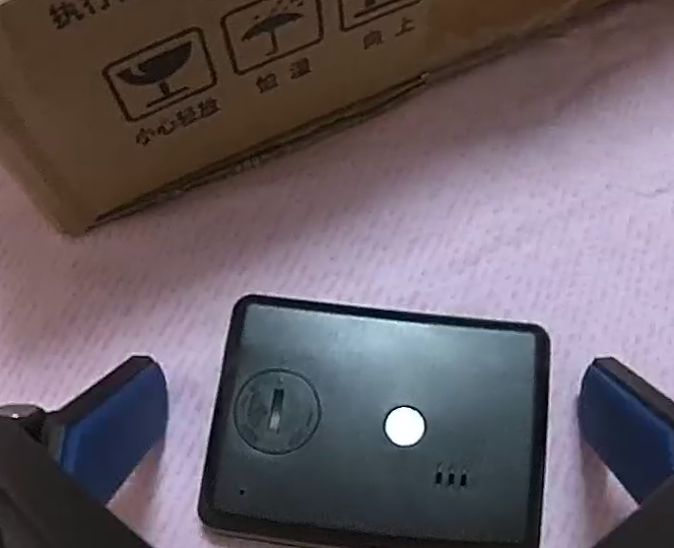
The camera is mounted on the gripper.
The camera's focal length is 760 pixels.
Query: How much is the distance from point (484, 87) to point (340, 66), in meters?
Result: Roughly 0.043 meters in a straight line.
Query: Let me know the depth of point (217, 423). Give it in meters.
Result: Its depth is about 0.146 meters.
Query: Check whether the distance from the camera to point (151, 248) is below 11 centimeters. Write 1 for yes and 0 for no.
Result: 0
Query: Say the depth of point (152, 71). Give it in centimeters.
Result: Its depth is about 13.5 centimeters.
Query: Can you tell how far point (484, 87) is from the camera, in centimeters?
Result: I'd estimate 18.4 centimeters.
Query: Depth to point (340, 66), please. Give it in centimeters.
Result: The camera is 16.1 centimeters from point (340, 66).
